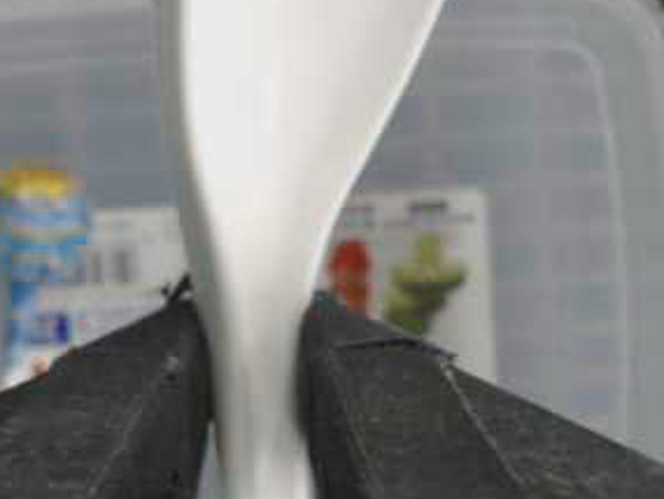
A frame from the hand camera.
(1) Calculate the distance from the surface at x=497, y=82 to the surface at x=495, y=211.
Solution: Going straight from the surface at x=497, y=82 to the surface at x=495, y=211 covers 0.030 m.
(2) Tell me the distance from the viewpoint to the surface at x=457, y=22.
Solution: The camera sees the surface at x=457, y=22 at a depth of 0.346 m.
(3) Does the surface at x=495, y=211 sit beyond the 0.7 m mark from the camera? True or false?
Solution: False.
(4) Please report the distance between the lens and the surface at x=394, y=185.
Solution: The depth of the surface at x=394, y=185 is 0.347 m.
(5) What's the camera's distance to the surface at x=357, y=246?
Solution: The surface at x=357, y=246 has a depth from the camera of 0.347 m.
(6) How far into the scene is the surface at x=613, y=5, counting from the camera?
Solution: The z-distance from the camera to the surface at x=613, y=5 is 0.347 m.
(7) Need depth of the surface at x=75, y=101 from the camera.
Solution: The camera is separated from the surface at x=75, y=101 by 0.345 m.
